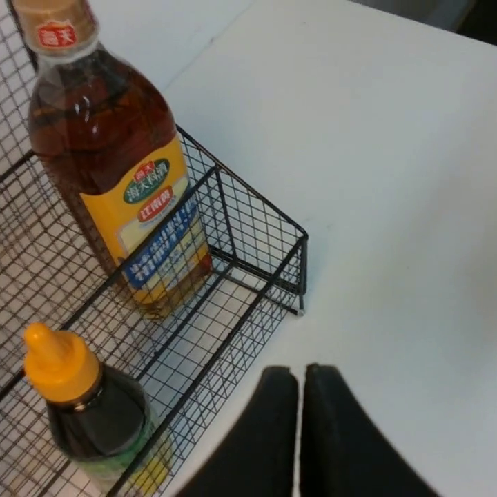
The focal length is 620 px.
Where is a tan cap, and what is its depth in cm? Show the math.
Position in the image: (58, 21)
Edge pixels: (21, 26), (97, 26)
Size in pixels = 97 - 21 = 76 px
True size ≈ 3.5 cm
Distance = focal length * true size / size in pixels = 620 * 3.5 / 76 = 28.6 cm
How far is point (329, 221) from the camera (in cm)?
60.9
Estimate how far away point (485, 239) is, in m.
0.590
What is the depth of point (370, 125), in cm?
69.4
